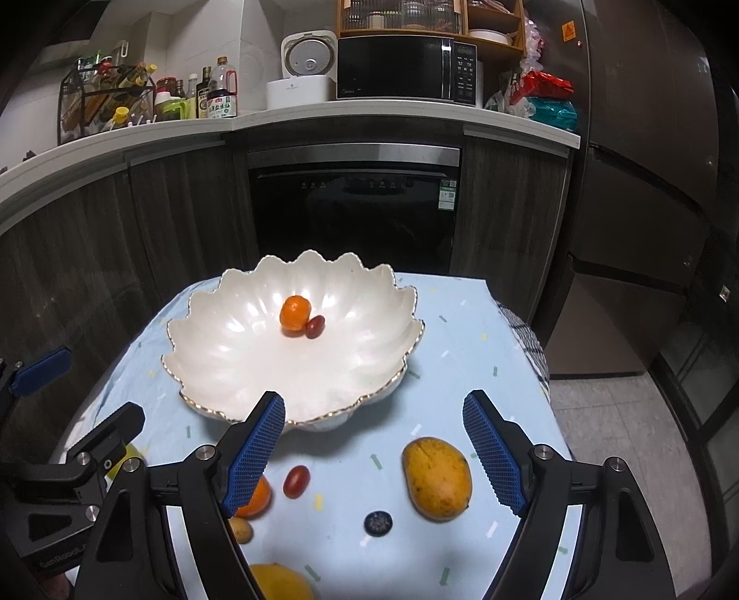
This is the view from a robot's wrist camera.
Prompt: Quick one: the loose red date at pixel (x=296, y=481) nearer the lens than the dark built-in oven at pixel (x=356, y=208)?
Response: yes

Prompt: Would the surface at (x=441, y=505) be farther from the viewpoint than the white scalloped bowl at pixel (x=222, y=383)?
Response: no

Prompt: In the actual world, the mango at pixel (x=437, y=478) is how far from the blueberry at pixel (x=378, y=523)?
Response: 0.055 m

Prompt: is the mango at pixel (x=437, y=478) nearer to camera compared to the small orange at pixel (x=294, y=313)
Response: yes

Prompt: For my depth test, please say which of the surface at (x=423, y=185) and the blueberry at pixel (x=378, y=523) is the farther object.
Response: the surface at (x=423, y=185)

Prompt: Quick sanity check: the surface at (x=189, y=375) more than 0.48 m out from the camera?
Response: no

